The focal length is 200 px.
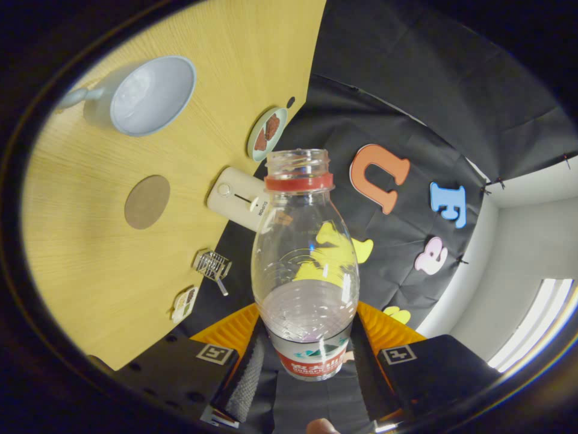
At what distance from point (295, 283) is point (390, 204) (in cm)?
95.4

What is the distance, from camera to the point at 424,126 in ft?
2.789

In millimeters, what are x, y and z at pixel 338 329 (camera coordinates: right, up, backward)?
(25, -70, -89)

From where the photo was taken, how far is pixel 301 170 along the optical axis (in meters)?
0.086

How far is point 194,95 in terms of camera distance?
23.1 centimetres

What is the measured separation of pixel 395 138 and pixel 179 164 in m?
1.019

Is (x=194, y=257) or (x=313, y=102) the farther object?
(x=313, y=102)

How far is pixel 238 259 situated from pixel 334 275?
0.778 m

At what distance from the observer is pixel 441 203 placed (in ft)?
3.092

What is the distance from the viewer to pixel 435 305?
0.995 m

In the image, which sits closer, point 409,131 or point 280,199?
point 280,199

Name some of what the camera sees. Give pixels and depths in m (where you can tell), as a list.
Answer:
- bottle (306,266): 0.085 m
- small plate (266,134): 0.580 m
- cup (142,96)
- table (98,266)
- coaster (147,202): 0.278 m

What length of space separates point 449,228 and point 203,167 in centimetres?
133.5

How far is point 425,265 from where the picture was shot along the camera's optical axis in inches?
36.66

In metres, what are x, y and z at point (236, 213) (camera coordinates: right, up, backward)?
(-0.131, 0.010, -0.485)

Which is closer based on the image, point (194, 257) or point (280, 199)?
point (280, 199)

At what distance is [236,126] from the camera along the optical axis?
43.7cm

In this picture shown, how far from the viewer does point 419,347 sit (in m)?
0.052
